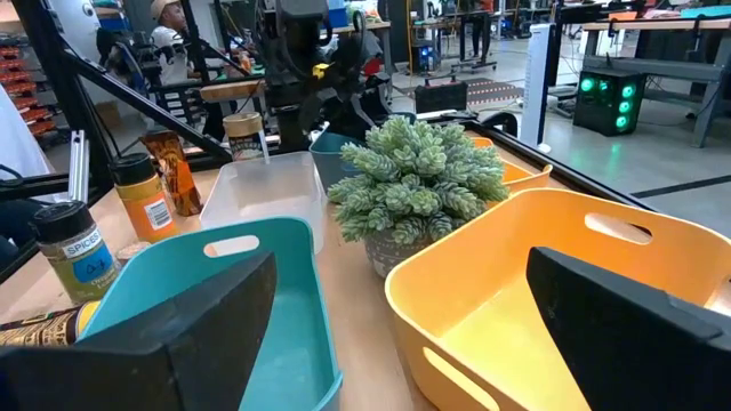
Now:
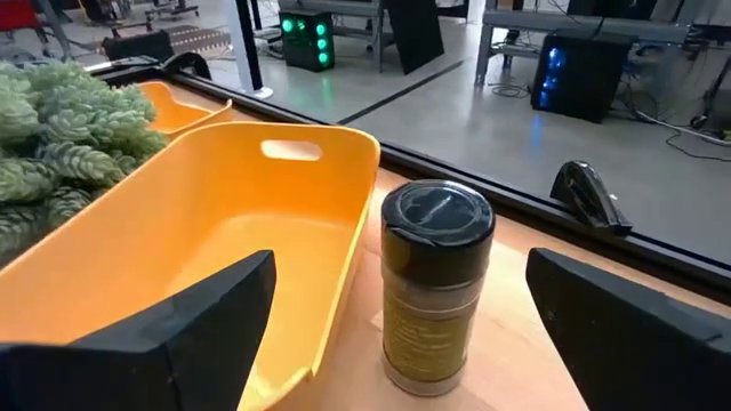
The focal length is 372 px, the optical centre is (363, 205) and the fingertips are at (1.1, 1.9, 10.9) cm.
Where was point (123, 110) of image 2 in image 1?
[489, 165]
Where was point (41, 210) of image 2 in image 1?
[425, 223]
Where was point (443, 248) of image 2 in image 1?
out of view
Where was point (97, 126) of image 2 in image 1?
[471, 175]
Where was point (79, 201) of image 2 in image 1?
[449, 224]
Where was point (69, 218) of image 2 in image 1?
[440, 238]
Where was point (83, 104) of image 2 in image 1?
[466, 158]
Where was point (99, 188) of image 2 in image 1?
[459, 218]
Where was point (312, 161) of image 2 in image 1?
[639, 245]
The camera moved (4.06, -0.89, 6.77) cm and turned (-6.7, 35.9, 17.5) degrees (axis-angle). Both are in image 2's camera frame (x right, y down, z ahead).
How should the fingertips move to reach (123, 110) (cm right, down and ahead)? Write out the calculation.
Match in image 1: (489, 165)
Lens distortion: small
Corrected for the turn = (489, 165) rotated by (6.7, -35.9, -17.5) degrees = (226, 119)
Parallax in x = 226 - 123 = 103 px
Pixels from centre = 226 - 363 = -137 px
Depth = (focal length * move right - pixels from centre * move ahead) / parallax = (372 * 4.06 - (-137) * 6.77) / 103 = (1510.32 - (-927.49)) / 103 = 2437.81 / 103 = 23.7 cm
Right of the camera ≈ -15.5 cm
Down from the camera ≈ -6.1 cm
From the fingertips = (right, down, depth) - fingertips = (-15.5, -6.1, 23.7) - (1.1, 1.9, 10.9) = (-16.6, -8.0, 12.8) cm
Between the fingers? no
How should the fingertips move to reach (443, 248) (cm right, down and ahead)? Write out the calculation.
Match in image 1: out of view, so can't triangulate
Estimated depth ≈ 12.5 cm
Right of the camera = (x - centre x) * depth / focal length = (443 - 363) * 12.5 / 372 = 2.7 cm
Down from the camera = (y - centre y) * depth / focal length = (248 - 205) * 12.5 / 372 = 1.4 cm
From the fingertips = (right, down, depth) - fingertips = (2.7, 1.4, 12.5) - (1.1, 1.9, 10.9) = (1.6, -0.5, 1.6) cm
Between the fingers? no
